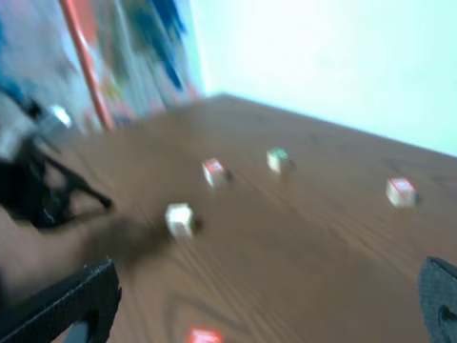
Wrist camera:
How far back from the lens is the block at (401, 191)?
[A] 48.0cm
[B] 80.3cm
[A] 48.0cm
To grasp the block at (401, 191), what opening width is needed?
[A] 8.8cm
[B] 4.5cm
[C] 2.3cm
[B] 4.5cm
